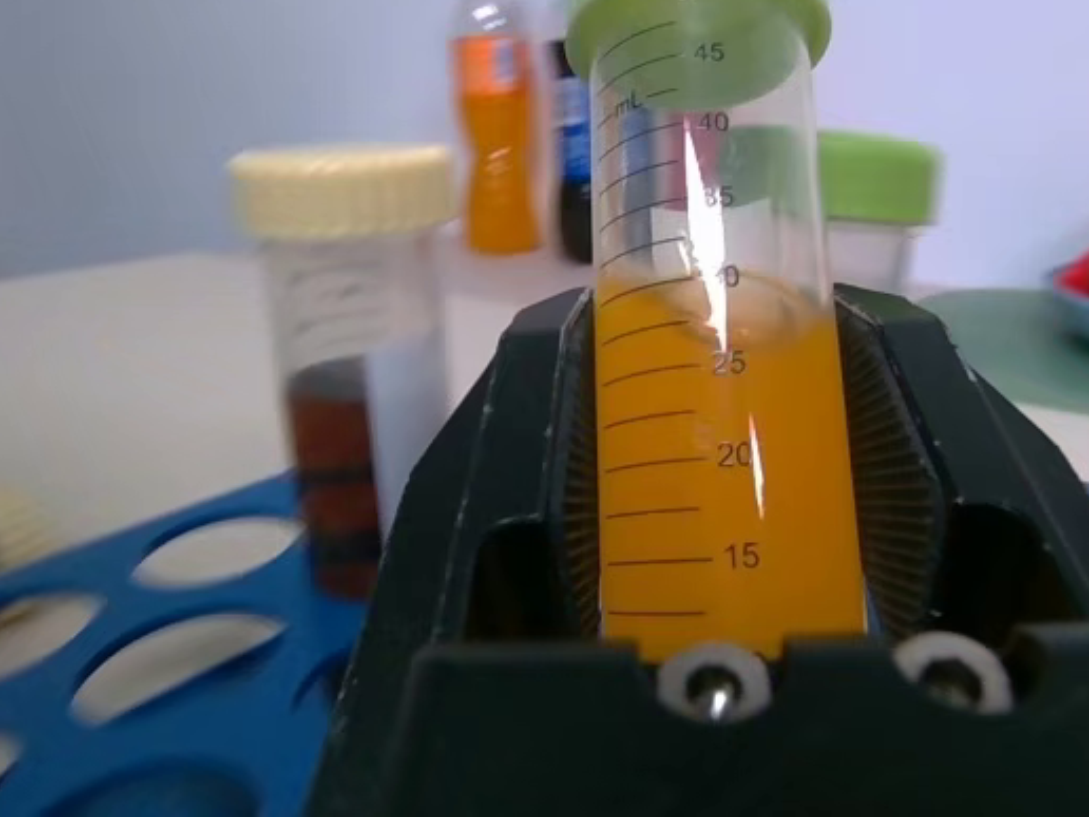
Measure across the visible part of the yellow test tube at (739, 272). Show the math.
Real size ≈ 2.6 cm
Edge pixels: (596, 281), (826, 268)
Size in pixels = √((826 − 596)² + (281 − 268)²) = 230 px
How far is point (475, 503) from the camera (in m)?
0.066
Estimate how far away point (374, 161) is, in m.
0.111
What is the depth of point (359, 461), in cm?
13.5
